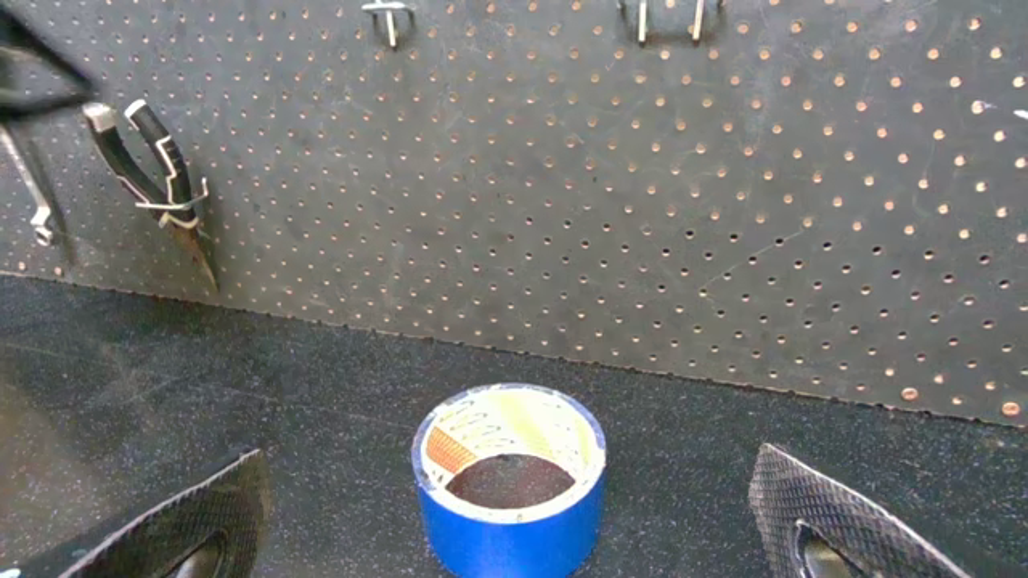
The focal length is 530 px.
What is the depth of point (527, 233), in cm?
36.4
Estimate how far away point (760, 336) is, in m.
0.343
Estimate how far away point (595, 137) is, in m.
0.324
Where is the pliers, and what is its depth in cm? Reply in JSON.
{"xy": [169, 206], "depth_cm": 40.6}
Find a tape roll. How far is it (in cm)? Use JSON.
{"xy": [519, 419], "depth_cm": 29.4}
